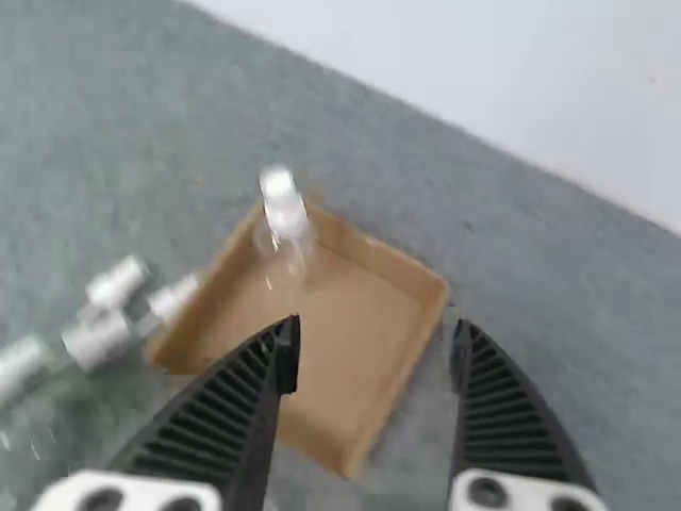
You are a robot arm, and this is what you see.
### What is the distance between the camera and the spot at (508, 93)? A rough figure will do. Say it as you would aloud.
Fifty-two centimetres.

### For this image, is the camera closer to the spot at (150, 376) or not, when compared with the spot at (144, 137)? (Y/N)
Y.

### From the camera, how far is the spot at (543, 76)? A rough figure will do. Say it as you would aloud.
Forty-eight centimetres.

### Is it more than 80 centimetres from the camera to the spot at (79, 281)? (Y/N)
N.

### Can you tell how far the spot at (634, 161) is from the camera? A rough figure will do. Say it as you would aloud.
Fifty-two centimetres.

